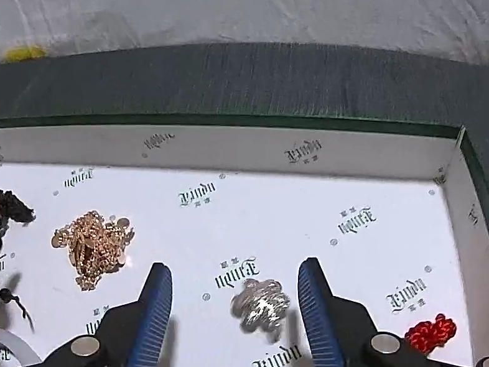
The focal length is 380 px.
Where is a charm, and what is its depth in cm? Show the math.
Position in the image: (259, 304)
Edge pixels: (234, 296), (285, 315)
Span in the image = √((285 − 234)² + (315 − 296)²) = 54 px
Actual span ≈ 2.2 cm
Depth = focal length × actual span / span in the image = 380 × 2.2 / 54 = 15.5 cm
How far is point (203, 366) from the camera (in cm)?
13.1
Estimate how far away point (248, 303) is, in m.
0.146
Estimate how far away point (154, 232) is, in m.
0.175
